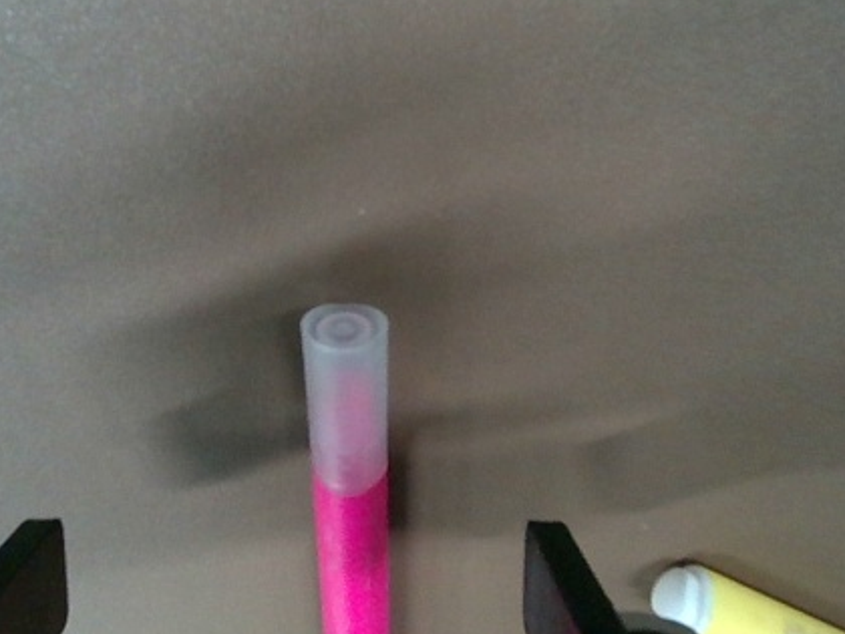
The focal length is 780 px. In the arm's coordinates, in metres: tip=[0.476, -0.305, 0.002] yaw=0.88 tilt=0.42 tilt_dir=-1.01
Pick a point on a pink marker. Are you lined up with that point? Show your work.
Pink marker: at (345, 337)
Spot straight below the gripper: (306, 517)
Error right in the picture ≈ 0.011 m
Error up in the picture ≈ 0.054 m
Picture right, in the arm's axes = (cos(yaw), sin(yaw)) = (cos(0.88), sin(0.88)) = (0.637, 0.771)
Picture up, in the arm's axes = (-sin(yaw), cos(yaw)) = (-0.771, 0.637)
Move = error right × picture right + error up × picture up = 0.011 × (0.637, 0.771) + 0.054 × (-0.771, 0.637) = (-0.035, 0.043) m
Target = tip + move = (0.476, -0.305) + (-0.035, 0.043) = (0.441, -0.262) m
Distance to move = √((-0.035)² + 0.043²) = 0.055 m
Lined up (within 0.02 m)? 0.055 ≥ 0.02, so no
